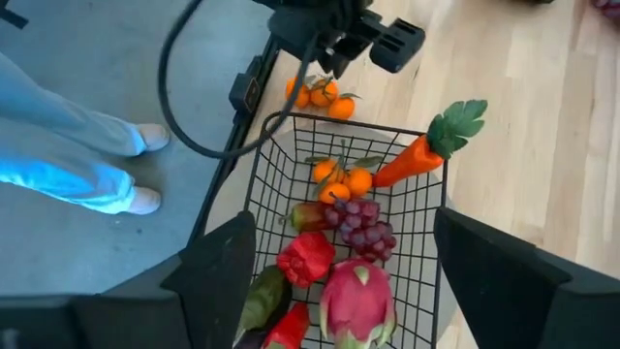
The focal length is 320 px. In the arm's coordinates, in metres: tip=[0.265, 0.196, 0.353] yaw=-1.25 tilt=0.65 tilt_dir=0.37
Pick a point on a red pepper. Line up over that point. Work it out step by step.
Red pepper: at (304, 261)
Where the gripper would land: (326, 258)
Gap right in the picture: about -0.027 m
Gap up in the picture: about -0.004 m
Picture right, in the arm's axes = (cos(yaw), sin(yaw)) = (cos(-1.25), sin(-1.25)) = (0.315, -0.949)
Picture up, in the arm's axes = (-sin(yaw), cos(yaw)) = (0.949, 0.315)
Move = gap right * picture right + gap up * picture up = -0.027 * (0.315, -0.949) + (-0.004) * (0.949, 0.315) = (-0.012, 0.024) m
Goal = tip + move = (0.265, 0.196) + (-0.012, 0.024) = (0.253, 0.220) m
Distance to move = sqrt((-0.012)^2 + 0.024^2) = 0.027 m
Lined up already (within 0.02 m)? 0.027 >= 0.02, so no
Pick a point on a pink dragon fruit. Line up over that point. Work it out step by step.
Pink dragon fruit: at (358, 311)
Where the gripper would land: (326, 258)
Gap right in the picture: about 0.035 m
Gap up in the picture: about -0.058 m
Picture right, in the arm's axes = (cos(yaw), sin(yaw)) = (cos(-1.25), sin(-1.25)) = (0.315, -0.949)
Picture up, in the arm's axes = (-sin(yaw), cos(yaw)) = (0.949, 0.315)
Move = gap right * picture right + gap up * picture up = 0.035 * (0.315, -0.949) + (-0.058) * (0.949, 0.315) = (-0.044, -0.051) m
Goal = tip + move = (0.265, 0.196) + (-0.044, -0.051) = (0.221, 0.145) m
Distance to move = sqrt((-0.044)^2 + (-0.051)^2) = 0.067 m
Lined up already (within 0.02 m)? 0.067 >= 0.02, so no
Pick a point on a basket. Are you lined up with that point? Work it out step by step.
Basket: at (283, 184)
Where the gripper would land: (326, 258)
Gap right in the picture: about -0.063 m
Gap up in the picture: about 0.112 m
Picture right, in the arm's axes = (cos(yaw), sin(yaw)) = (cos(-1.25), sin(-1.25)) = (0.315, -0.949)
Picture up, in the arm's axes = (-sin(yaw), cos(yaw)) = (0.949, 0.315)
Move = gap right * picture right + gap up * picture up = -0.063 * (0.315, -0.949) + 0.112 * (0.949, 0.315) = (0.086, 0.095) m
Goal = tip + move = (0.265, 0.196) + (0.086, 0.095) = (0.351, 0.291) m
Distance to move = sqrt(0.086^2 + 0.095^2) = 0.128 m
Lined up (within 0.02 m)? 0.128 >= 0.02, so no
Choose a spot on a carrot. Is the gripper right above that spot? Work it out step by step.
Carrot: at (457, 125)
Where the gripper would land: (326, 258)
Gap right in the picture: about 0.139 m
Gap up in the picture: about 0.133 m
Picture right, in the arm's axes = (cos(yaw), sin(yaw)) = (cos(-1.25), sin(-1.25)) = (0.315, -0.949)
Picture up, in the arm's axes = (-sin(yaw), cos(yaw)) = (0.949, 0.315)
Move = gap right * picture right + gap up * picture up = 0.139 * (0.315, -0.949) + 0.133 * (0.949, 0.315) = (0.170, -0.090) m
Goal = tip + move = (0.265, 0.196) + (0.170, -0.090) = (0.435, 0.106) m
Distance to move = sqrt(0.170^2 + (-0.090)^2) = 0.192 m
Lined up (within 0.02 m)? 0.192 >= 0.02, so no
